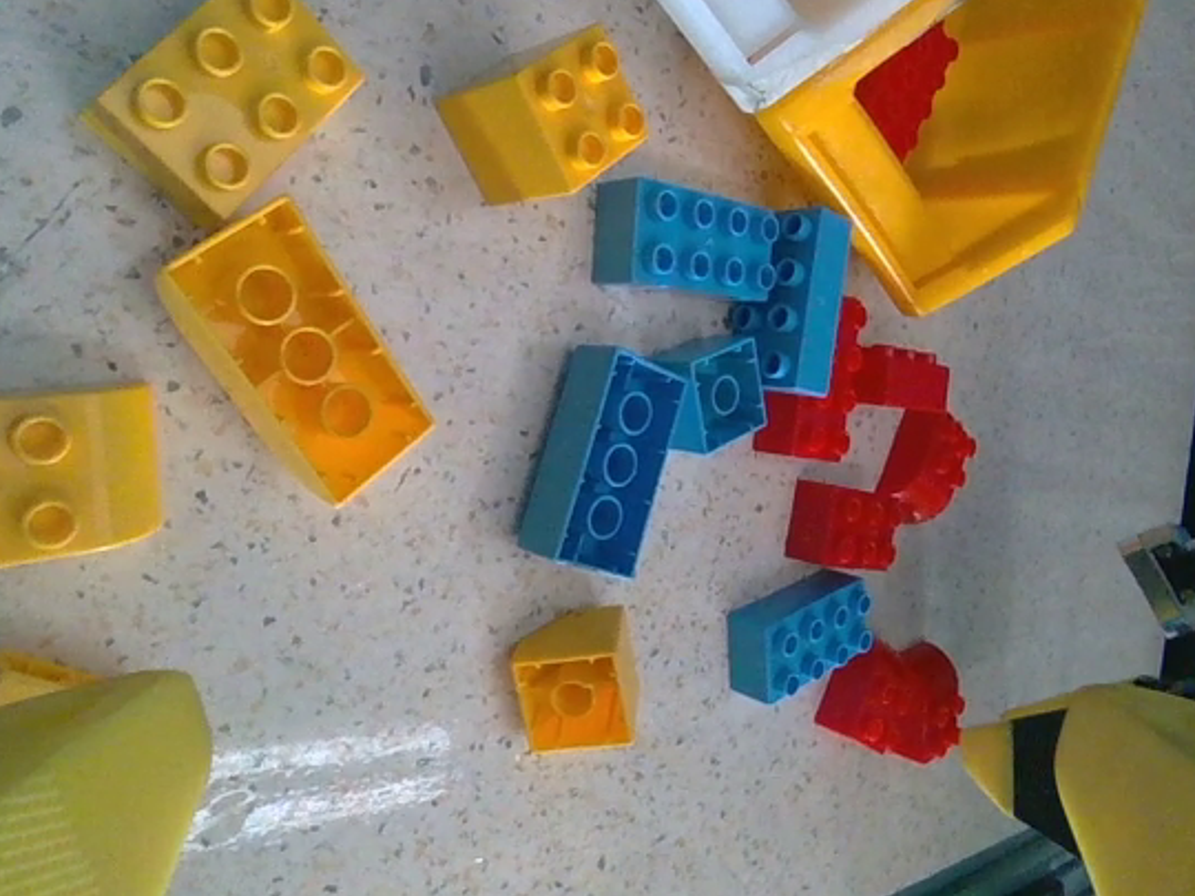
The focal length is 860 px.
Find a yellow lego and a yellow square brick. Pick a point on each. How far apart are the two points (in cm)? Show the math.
Yellow lego: pixel (222, 100), depth ≈ 17.5 cm
Yellow square brick: pixel (576, 669), depth ≈ 25.5 cm
Gap in the image plane ≈ 15.6 cm
Depth gap = 25.5 − 17.5 = 8.0 cm
Total distance = √(gap in the image plane² + depth gap²) = √(15.6² + 8.0²) = 17.5 cm
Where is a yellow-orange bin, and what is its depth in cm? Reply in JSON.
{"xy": [994, 186], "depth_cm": 34.0}
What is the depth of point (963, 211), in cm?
34.3
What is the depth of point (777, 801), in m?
0.359
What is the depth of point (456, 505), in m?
0.244
